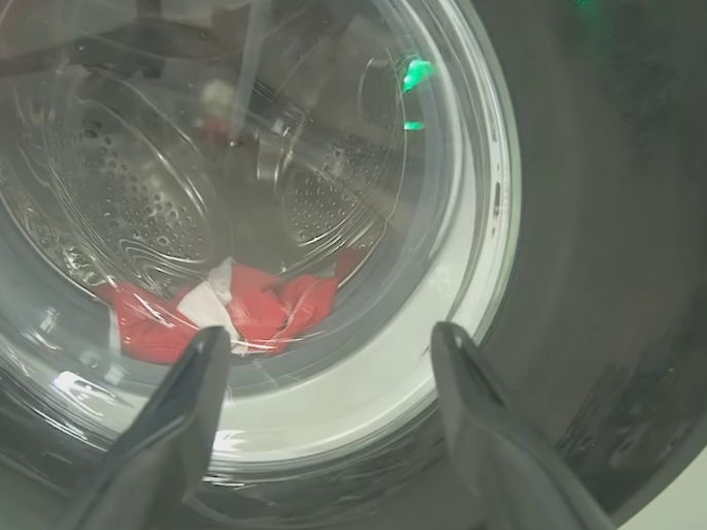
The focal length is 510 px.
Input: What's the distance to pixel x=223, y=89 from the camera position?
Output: Around 32.8 cm
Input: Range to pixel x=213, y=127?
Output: Around 34.4 cm
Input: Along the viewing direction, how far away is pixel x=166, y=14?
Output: Around 29.0 cm
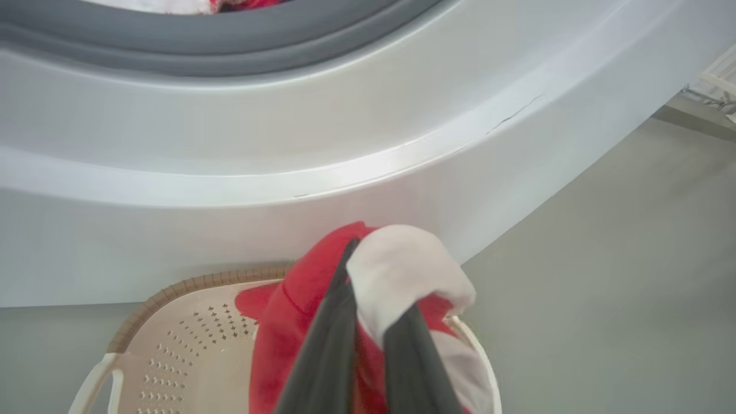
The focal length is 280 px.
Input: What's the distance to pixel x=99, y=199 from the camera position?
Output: Around 17.4 cm
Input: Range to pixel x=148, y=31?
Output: Around 12.1 cm
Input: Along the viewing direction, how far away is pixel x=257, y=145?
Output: Around 17.9 cm
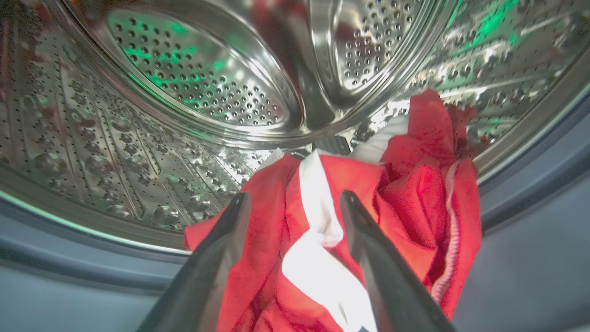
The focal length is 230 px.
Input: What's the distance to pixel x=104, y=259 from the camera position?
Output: Around 15.5 cm
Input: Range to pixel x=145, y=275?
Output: Around 15.9 cm
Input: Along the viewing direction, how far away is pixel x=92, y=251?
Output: Around 15.4 cm
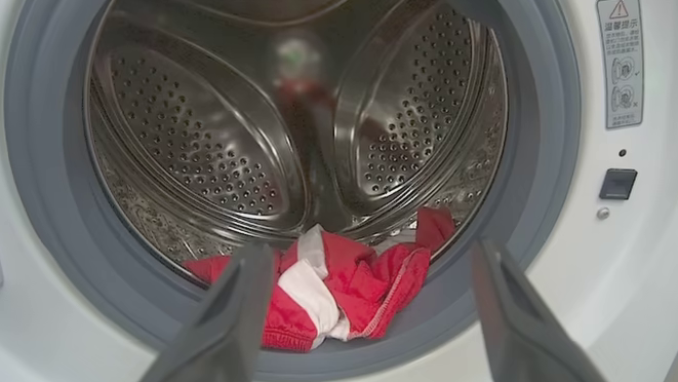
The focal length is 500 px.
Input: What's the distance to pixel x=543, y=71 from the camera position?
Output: Around 29.1 cm
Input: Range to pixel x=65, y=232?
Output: Around 30.2 cm
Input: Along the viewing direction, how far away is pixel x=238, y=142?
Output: Around 68.1 cm
